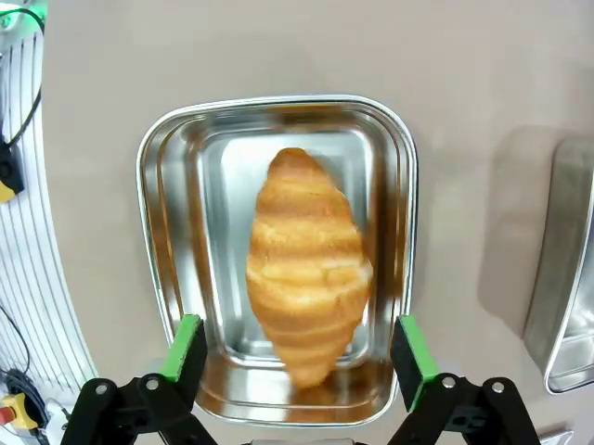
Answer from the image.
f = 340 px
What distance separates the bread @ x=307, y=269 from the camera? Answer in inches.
About 6.3 in from the camera.
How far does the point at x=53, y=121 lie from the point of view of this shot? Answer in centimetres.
The depth is 19.7 cm.
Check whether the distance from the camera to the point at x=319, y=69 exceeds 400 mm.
no
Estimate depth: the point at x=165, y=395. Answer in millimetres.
86 mm from the camera.
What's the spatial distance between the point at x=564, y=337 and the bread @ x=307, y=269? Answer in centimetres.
About 23.5 cm.
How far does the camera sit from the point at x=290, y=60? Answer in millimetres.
About 177 mm from the camera.
